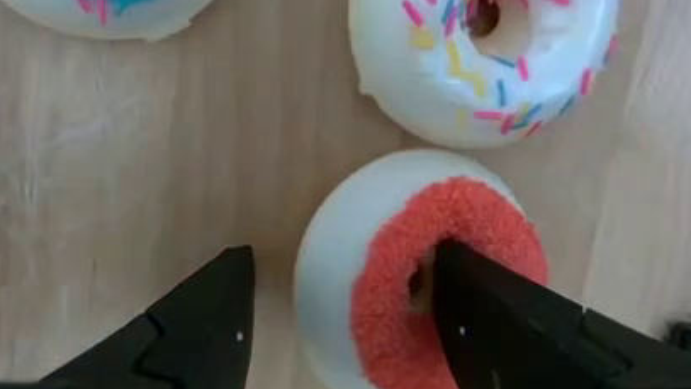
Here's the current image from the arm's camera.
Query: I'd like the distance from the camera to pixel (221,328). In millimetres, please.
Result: approx. 76 mm
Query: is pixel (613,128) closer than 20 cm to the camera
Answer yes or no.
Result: yes
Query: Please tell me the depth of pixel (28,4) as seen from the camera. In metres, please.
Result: approx. 0.083 m
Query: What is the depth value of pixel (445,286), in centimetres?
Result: approx. 10.0 cm
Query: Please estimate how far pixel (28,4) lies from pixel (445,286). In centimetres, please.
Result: approx. 8.5 cm
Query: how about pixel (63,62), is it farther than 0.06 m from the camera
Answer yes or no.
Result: yes
